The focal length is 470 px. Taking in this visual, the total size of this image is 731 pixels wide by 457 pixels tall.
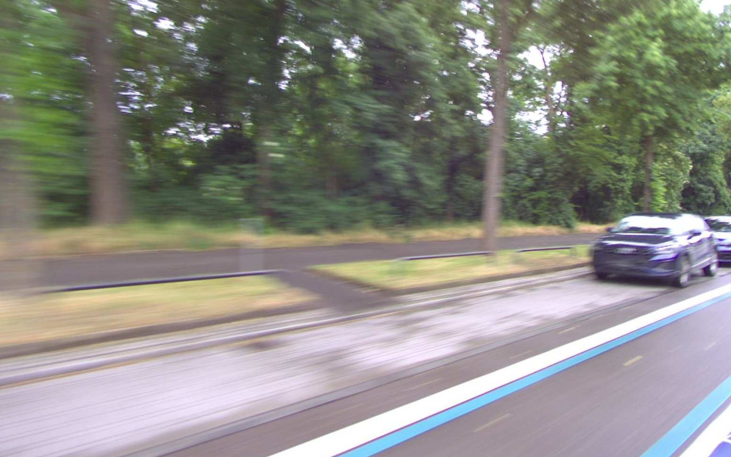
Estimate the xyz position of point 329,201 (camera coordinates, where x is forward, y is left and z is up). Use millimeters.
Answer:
(14450, 1119, 805)

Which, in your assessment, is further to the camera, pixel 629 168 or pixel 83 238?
pixel 629 168

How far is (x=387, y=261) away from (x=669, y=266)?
5.59 meters

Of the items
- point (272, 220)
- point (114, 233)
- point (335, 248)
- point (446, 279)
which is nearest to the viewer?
point (446, 279)

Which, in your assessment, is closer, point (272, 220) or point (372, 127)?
point (272, 220)

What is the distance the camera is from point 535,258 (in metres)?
11.4

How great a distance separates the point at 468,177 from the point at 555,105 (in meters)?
12.1

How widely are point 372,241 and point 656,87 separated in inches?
442

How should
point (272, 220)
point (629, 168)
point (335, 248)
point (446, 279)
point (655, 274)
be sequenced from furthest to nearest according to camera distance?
point (629, 168), point (272, 220), point (335, 248), point (655, 274), point (446, 279)

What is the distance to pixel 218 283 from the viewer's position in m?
7.15

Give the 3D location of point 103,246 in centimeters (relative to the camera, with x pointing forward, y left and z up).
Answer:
(1004, 563, -37)

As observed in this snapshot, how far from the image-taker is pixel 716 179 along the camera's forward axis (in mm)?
40071

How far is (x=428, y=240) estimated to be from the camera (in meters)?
16.2

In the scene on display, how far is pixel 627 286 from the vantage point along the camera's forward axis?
9.45 metres

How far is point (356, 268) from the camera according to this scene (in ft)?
30.7

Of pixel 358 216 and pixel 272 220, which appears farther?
pixel 358 216

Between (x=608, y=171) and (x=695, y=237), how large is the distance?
20309 millimetres

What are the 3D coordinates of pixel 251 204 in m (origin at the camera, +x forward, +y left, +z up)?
(15.69, 3.82, 0.78)

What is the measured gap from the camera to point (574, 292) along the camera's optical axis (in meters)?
8.78

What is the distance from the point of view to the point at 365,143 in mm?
14598

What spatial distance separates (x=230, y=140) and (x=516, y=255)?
10.8 meters

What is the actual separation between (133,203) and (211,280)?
24.2 feet

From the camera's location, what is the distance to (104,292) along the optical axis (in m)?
6.14
